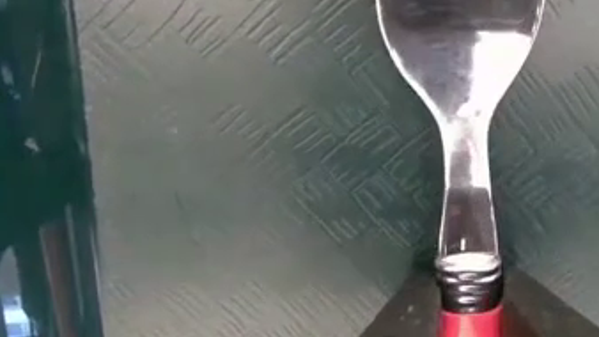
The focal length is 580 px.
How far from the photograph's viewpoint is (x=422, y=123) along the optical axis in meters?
0.099

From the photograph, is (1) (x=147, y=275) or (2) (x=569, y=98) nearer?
(2) (x=569, y=98)

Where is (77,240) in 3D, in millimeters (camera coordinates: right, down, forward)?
(-40, 13, 114)

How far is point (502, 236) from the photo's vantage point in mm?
103

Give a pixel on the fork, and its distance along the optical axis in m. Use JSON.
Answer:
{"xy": [468, 20], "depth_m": 0.089}

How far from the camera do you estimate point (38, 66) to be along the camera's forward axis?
0.105 m

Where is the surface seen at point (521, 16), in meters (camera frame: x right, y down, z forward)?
(0.035, -0.024, 0.087)

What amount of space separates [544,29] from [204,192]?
0.217ft

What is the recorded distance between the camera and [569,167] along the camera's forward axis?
9.7 cm

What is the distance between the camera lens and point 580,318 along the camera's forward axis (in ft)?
0.240

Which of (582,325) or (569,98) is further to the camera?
(569,98)

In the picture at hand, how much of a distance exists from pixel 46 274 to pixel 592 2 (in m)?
0.108

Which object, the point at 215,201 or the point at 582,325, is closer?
the point at 582,325

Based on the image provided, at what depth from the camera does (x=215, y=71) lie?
0.102m

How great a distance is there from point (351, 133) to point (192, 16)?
0.032m

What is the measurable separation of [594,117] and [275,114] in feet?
0.183

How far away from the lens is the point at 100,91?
0.107 metres

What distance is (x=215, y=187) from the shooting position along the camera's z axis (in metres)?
0.109
